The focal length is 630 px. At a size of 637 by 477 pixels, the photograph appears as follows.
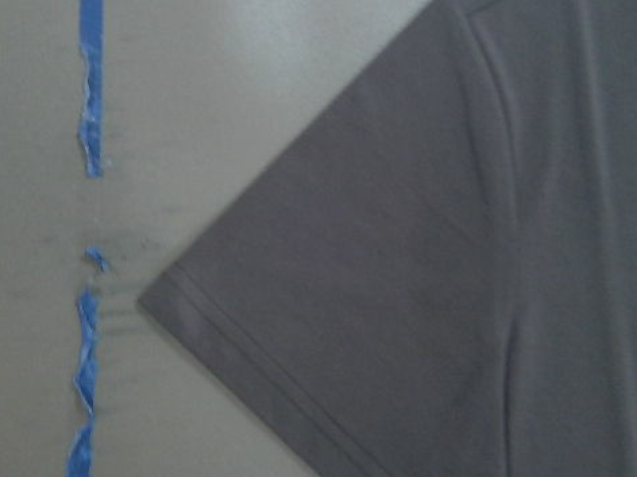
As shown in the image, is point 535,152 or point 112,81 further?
point 535,152

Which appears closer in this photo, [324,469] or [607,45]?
[324,469]

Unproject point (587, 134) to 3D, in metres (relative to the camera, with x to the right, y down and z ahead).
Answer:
(0.143, -0.055, 0.337)

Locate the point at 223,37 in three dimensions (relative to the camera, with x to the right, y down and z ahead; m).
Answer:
(-0.045, -0.095, 0.299)

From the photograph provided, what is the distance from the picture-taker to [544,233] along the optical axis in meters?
0.320

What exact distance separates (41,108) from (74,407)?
0.129 meters

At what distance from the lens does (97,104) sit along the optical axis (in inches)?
11.01

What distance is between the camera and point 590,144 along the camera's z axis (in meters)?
0.337

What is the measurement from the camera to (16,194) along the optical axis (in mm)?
265

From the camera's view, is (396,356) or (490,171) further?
(490,171)

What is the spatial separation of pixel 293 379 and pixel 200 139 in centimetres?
11.7

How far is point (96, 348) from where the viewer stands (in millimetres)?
262

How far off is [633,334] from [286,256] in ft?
0.608

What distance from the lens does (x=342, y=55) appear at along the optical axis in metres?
0.311

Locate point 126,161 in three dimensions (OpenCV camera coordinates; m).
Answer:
(-0.085, -0.034, 0.278)

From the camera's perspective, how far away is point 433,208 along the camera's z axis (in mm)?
309

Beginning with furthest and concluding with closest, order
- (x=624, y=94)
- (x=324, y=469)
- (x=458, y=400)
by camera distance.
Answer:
(x=624, y=94)
(x=458, y=400)
(x=324, y=469)

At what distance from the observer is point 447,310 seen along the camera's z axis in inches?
11.87

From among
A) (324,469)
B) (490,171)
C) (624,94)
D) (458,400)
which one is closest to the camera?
(324,469)

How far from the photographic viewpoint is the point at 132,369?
10.40 inches

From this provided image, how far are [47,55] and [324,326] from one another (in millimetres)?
172

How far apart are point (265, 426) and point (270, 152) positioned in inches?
4.91

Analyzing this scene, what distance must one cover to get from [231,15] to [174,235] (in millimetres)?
109
